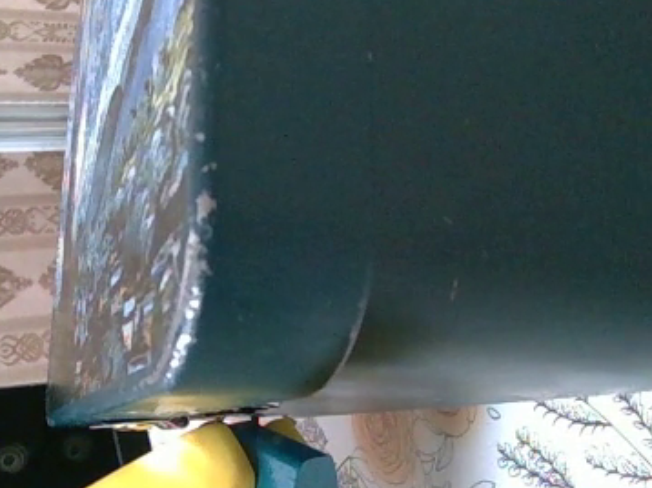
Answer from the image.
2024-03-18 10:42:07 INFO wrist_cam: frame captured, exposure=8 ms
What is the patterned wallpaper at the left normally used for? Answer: Decorating walls
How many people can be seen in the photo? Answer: None
Between the spot at pixel [97, 365] and the spot at pixel [514, 81], which is further from where the shot was taken? Answer: spot at pixel [97, 365]
Given the spot at pixel [632, 476] and the spot at pixel [479, 144], return the one farther from the camera. Answer: spot at pixel [632, 476]
For this image, is the camera closer to the spot at pixel [527, 334] or not, when compared with the spot located at [292, 472]? Reply YES or NO. Answer: YES.
Give me the depth of the spot at pixel [345, 97]. (Unit: centimetres) Just the number. Answer: 6.2
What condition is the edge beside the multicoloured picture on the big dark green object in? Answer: The edge is worn and chipped, with pale marks showing.
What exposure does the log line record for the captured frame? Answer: The log records an exposure of 8 ms.
